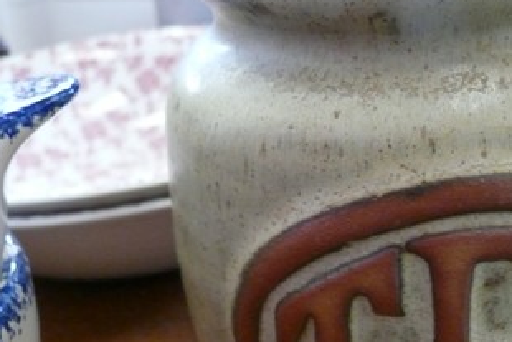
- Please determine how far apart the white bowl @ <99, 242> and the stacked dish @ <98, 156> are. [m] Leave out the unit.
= 0.106
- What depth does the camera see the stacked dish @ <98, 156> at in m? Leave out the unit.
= 0.556
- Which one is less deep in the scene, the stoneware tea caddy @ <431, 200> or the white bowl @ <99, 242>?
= stoneware tea caddy
